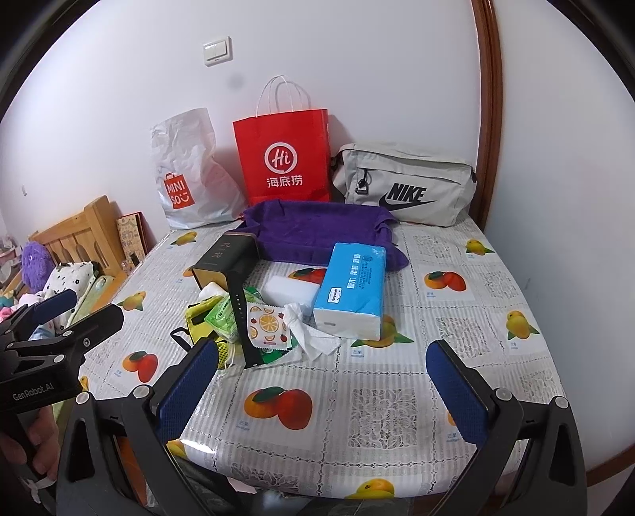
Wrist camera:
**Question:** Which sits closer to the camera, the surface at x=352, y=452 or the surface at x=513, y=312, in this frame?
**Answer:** The surface at x=352, y=452.

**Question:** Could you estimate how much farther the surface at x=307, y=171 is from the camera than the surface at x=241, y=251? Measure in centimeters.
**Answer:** Approximately 16.8 centimetres.

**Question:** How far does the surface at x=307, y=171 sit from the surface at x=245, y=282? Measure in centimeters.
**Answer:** Approximately 32.8 centimetres.

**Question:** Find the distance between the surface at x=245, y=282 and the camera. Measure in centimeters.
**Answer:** Approximately 44.4 centimetres.

